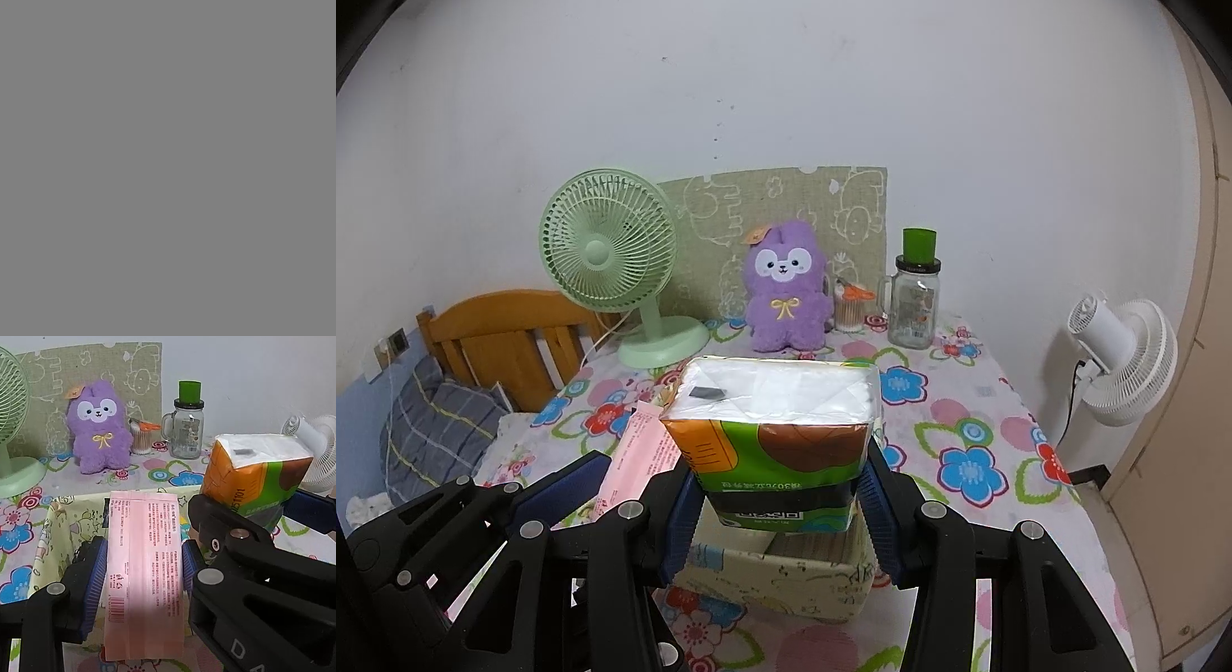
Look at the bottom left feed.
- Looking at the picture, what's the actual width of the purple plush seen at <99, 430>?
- Best guess: 5.2 inches.
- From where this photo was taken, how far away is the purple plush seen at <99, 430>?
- Roughly 20.2 inches from the viewpoint.
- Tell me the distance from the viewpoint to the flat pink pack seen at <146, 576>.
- About 4.2 inches.
